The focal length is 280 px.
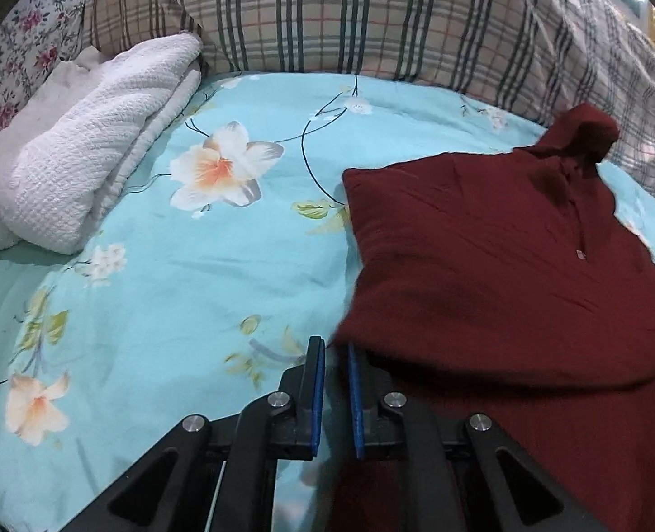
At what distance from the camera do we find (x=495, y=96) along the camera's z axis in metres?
0.272

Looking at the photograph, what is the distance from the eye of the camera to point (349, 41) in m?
0.263

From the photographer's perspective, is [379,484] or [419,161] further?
[419,161]

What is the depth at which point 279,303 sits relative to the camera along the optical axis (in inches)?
5.49

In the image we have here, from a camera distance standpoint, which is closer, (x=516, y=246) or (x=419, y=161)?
(x=516, y=246)

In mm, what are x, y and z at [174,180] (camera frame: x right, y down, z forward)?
(-128, -73, 205)

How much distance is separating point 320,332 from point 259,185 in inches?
4.96

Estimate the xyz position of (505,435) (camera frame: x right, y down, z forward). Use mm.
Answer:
(48, 45, 55)

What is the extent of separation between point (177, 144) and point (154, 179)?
0.050 meters

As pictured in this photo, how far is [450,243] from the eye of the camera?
0.470 feet

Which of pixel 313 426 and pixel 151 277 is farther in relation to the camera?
pixel 151 277

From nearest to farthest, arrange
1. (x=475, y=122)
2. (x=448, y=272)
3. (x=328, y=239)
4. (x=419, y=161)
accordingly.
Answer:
1. (x=448, y=272)
2. (x=328, y=239)
3. (x=419, y=161)
4. (x=475, y=122)

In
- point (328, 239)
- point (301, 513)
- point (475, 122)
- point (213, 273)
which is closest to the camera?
point (301, 513)

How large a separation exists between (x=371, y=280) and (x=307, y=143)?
155mm

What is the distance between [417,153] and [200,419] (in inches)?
9.91

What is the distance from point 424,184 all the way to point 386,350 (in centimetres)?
13.6

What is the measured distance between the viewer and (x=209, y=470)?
5.7cm

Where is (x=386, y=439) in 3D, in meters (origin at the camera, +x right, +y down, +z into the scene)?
(0.016, 0.046, 0.064)

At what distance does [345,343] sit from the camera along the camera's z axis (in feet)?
0.357

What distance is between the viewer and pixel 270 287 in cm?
14.6

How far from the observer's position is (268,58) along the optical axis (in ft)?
0.941

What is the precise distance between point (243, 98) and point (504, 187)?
0.927 feet

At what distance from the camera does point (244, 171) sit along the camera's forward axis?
0.210 metres
